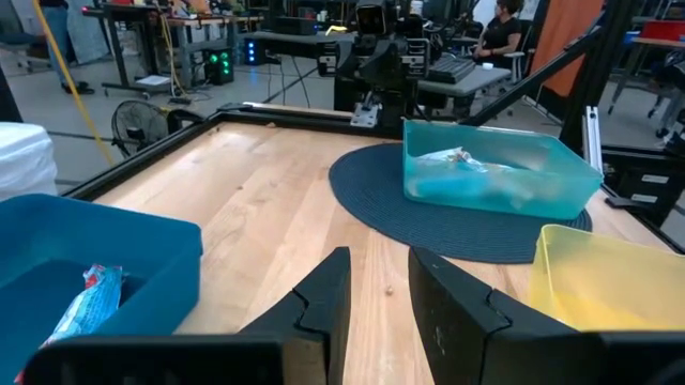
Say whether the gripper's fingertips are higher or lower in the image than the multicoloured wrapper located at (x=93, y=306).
Higher
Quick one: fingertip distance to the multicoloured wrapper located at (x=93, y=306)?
Approx. 9.6 in
